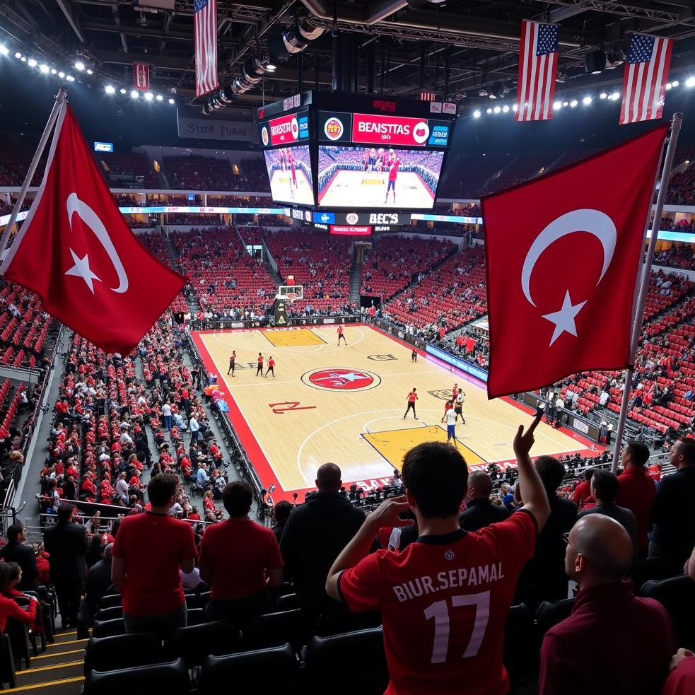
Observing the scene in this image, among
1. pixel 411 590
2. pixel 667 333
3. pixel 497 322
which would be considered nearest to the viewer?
pixel 411 590

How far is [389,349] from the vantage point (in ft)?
107

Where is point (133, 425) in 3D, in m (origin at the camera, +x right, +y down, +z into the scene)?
(-6.32, 2.30, 17.19)

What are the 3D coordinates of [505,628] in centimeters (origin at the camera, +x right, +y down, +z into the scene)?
(93, 165, 341)

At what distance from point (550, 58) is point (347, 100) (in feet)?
17.1

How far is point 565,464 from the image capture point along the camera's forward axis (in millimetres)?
16571

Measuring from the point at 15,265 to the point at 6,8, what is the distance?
18.0m

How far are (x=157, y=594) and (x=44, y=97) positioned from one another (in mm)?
43133

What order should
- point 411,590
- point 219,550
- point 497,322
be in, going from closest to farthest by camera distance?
point 411,590 < point 219,550 < point 497,322

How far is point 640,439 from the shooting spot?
60.4 feet

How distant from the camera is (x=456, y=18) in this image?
17.6m

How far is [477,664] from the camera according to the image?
2052 mm

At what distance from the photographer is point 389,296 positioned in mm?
42360

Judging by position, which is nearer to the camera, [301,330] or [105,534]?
[105,534]

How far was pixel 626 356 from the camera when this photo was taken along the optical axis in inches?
197

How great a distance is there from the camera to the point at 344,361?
98.0ft

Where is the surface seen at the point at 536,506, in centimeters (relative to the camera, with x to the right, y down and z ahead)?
(79, 67, 243)

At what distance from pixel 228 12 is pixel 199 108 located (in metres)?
33.9

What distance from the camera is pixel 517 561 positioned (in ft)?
7.07

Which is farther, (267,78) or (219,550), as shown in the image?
(267,78)

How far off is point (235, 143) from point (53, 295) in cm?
4939

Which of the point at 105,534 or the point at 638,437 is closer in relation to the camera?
the point at 105,534

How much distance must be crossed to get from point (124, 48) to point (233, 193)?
2222cm
